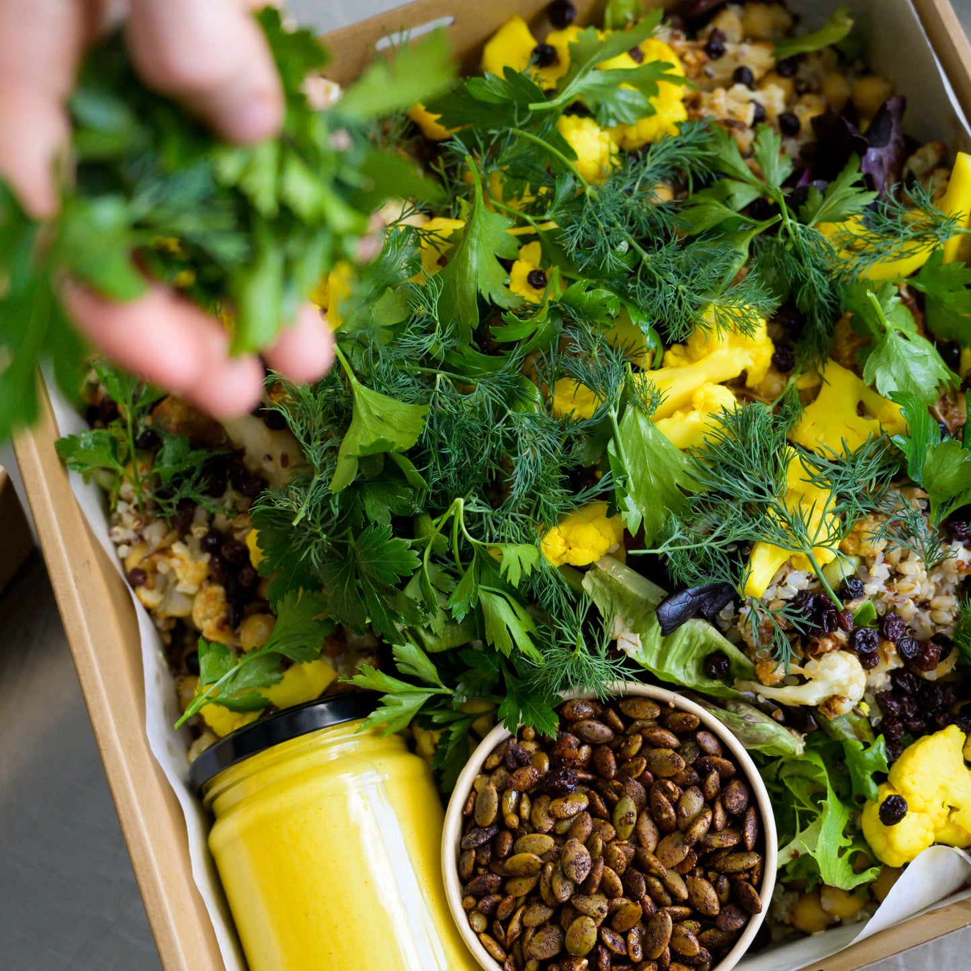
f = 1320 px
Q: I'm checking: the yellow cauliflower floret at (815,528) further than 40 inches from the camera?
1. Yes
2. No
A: 2
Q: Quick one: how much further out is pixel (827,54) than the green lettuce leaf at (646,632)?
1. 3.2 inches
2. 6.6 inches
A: 1
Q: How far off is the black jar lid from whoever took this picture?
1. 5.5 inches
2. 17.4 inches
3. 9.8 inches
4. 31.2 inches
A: 2
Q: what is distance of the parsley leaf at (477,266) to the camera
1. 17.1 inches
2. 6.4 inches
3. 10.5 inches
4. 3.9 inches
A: 1
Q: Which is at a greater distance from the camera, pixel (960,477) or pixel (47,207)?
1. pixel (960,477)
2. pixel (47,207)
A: 1
